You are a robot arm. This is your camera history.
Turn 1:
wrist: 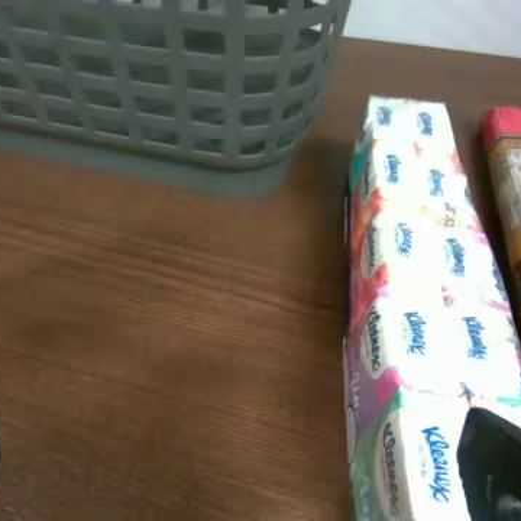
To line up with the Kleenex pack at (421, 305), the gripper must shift right.
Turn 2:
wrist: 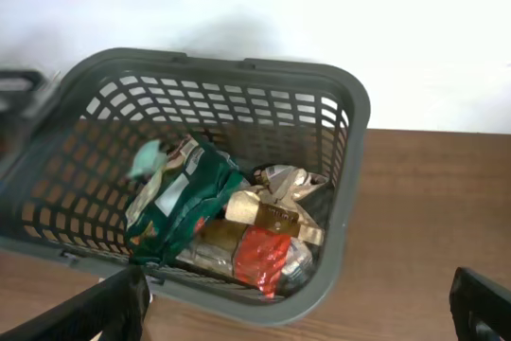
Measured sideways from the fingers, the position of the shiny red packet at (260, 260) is 0.06 m left.
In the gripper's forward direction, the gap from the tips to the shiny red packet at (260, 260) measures 0.28 m.
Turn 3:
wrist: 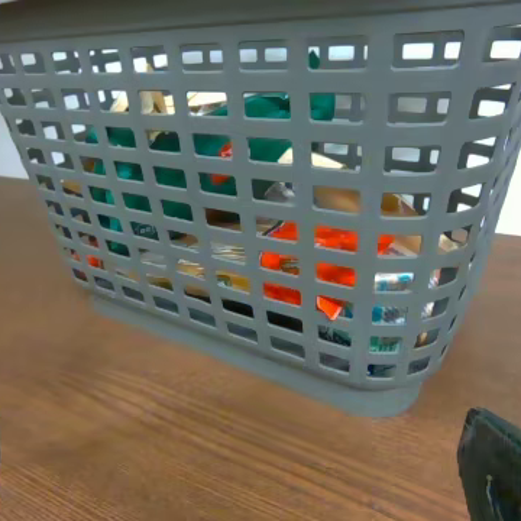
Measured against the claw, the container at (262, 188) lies right.
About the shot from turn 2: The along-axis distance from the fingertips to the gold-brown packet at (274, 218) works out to 0.31 m.
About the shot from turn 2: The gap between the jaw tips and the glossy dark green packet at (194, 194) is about 0.37 m.
